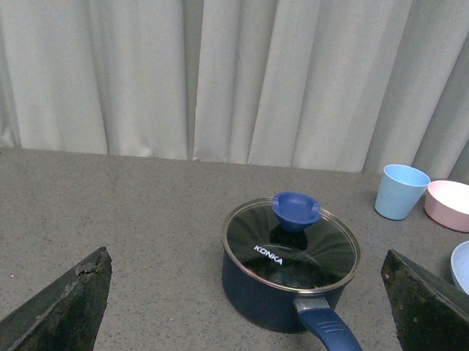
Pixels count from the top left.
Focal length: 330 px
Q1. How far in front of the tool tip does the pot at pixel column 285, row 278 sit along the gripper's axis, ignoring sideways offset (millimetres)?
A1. The pot at pixel column 285, row 278 is 174 millimetres ahead.

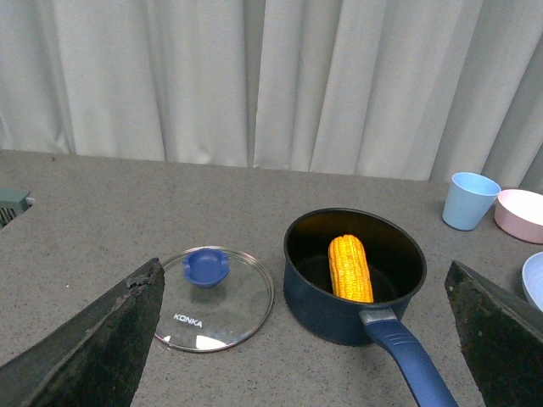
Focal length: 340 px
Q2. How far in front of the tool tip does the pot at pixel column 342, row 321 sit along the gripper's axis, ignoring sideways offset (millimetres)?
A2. The pot at pixel column 342, row 321 is 172 millimetres ahead.

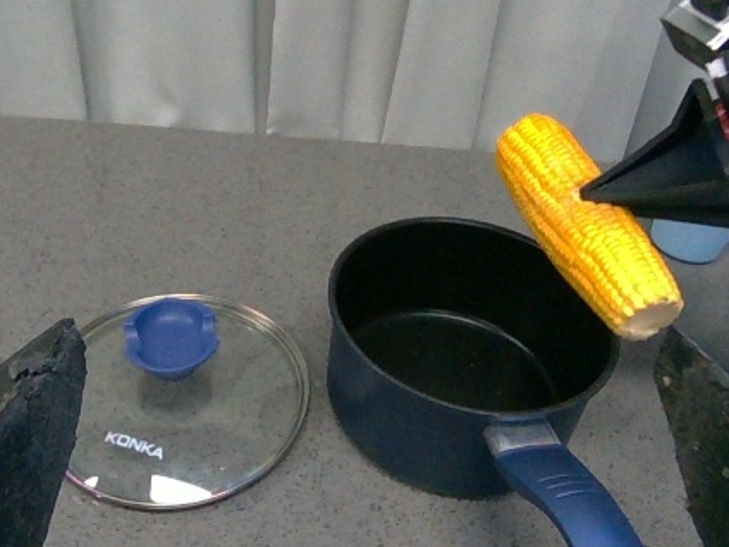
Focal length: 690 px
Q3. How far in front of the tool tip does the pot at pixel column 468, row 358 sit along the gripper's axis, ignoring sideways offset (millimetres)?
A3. The pot at pixel column 468, row 358 is 283 millimetres ahead.

